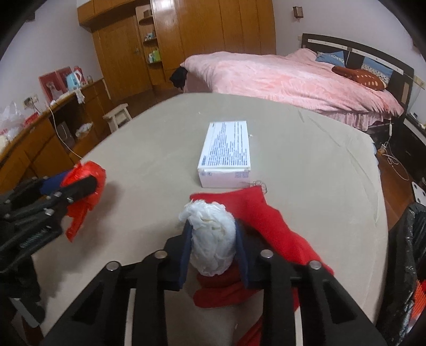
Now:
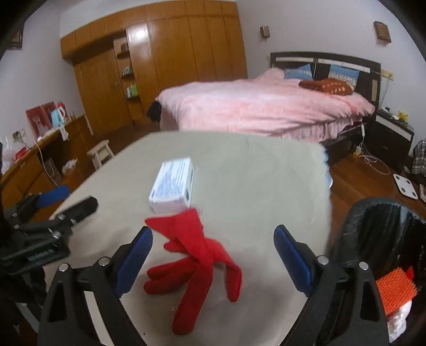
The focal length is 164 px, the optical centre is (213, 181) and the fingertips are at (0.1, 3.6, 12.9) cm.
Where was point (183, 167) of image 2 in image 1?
[240, 130]
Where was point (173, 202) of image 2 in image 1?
[234, 175]
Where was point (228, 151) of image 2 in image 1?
[281, 120]
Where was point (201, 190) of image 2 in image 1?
[259, 163]
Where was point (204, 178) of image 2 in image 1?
[259, 149]
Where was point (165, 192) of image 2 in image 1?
[222, 160]
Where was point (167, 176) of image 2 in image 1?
[221, 139]
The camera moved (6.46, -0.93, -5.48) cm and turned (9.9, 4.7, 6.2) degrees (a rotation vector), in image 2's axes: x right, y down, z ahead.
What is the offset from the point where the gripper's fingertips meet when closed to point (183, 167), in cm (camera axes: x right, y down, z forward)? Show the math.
Same point in image 1: (240, 130)
Lens distortion: small
Corrected for the turn = (240, 130) rotated by (-9.9, -4.7, -6.2) degrees = (222, 158)
Disparity in x = 222 - 183 = 39 px
Pixels from centre = 222 - 213 = 9 px
Depth = (focal length * move right - pixels from centre * move ahead) / disparity = (164 * 6.46 - 9 * (-5.48)) / 39 = (1059.44 - (-49.32)) / 39 = 1108.76 / 39 = 28.4 cm
Right of the camera ≈ -5.3 cm
Down from the camera ≈ -2.6 cm
From the fingertips = (right, down, depth) - fingertips = (-5.3, -2.6, 28.4) - (0.1, 3.6, 12.9) = (-5.4, -6.2, 15.5) cm
Between the fingers? no
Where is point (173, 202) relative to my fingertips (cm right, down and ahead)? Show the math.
Same point in image 1: (234, 175)
Lens distortion: small
Corrected for the turn = (234, 175) rotated by (-9.9, -4.7, -6.2) degrees = (221, 202)
Disparity in x = 221 - 173 = 48 px
Pixels from centre = 221 - 213 = 8 px
Depth = (focal length * move right - pixels from centre * move ahead) / disparity = (164 * 6.46 - 8 * (-5.48)) / 48 = (1059.44 - (-43.84)) / 48 = 1103.28 / 48 = 23.0 cm
Right of the camera = (x - centre x) * depth / focal length = (173 - 213) * 23.0 / 164 = -5.6 cm
Down from the camera = (y - centre y) * depth / focal length = (202 - 181) * 23.0 / 164 = 2.9 cm
From the fingertips = (right, down, depth) - fingertips = (-5.6, 2.9, 23.0) - (0.1, 3.6, 12.9) = (-5.7, -0.7, 10.1) cm
Between the fingers? no
